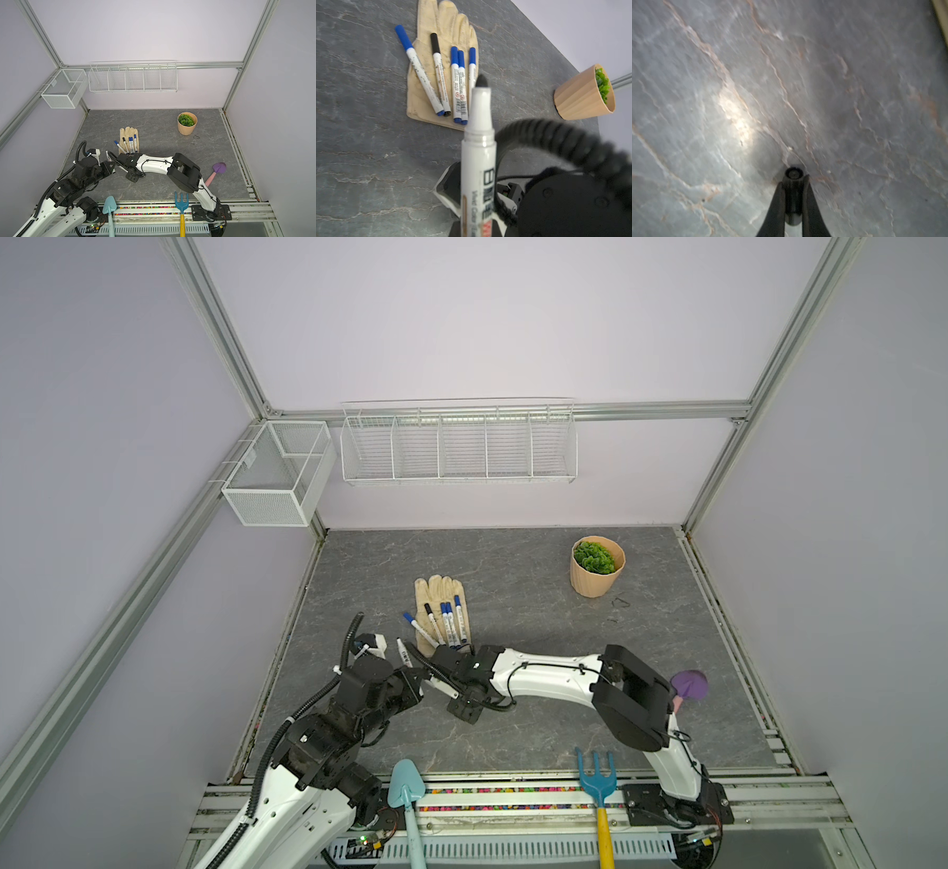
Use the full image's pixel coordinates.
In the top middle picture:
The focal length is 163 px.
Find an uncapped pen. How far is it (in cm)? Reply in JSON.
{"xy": [477, 171], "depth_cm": 6.2}
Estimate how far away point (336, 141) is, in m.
0.198
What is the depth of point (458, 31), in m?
0.333
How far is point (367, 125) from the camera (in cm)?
22.0
